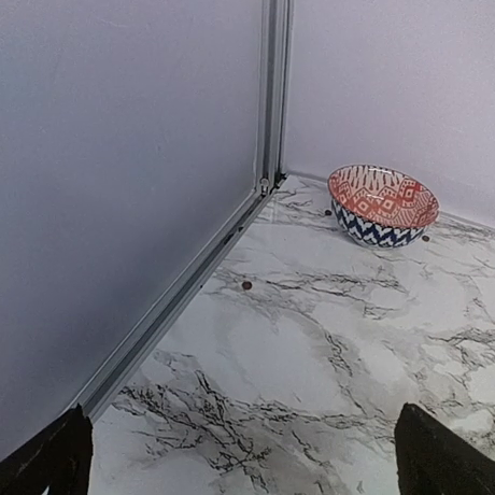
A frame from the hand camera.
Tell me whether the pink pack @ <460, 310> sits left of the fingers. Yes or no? I don't see any pink pack in this image.
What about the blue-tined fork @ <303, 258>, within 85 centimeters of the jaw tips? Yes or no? I don't see any blue-tined fork in this image.
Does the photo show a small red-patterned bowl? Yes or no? Yes.
